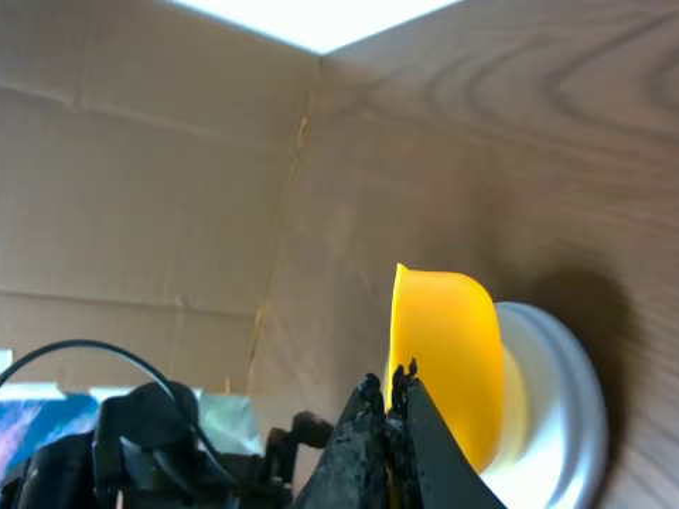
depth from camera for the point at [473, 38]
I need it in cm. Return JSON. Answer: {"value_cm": 46.1}
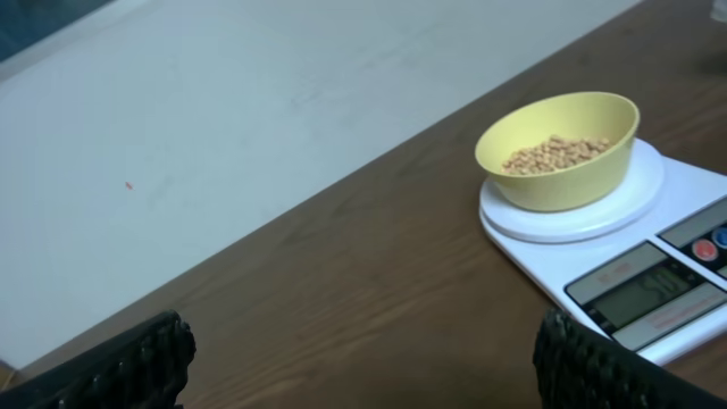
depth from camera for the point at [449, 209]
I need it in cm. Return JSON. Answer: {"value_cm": 42.3}
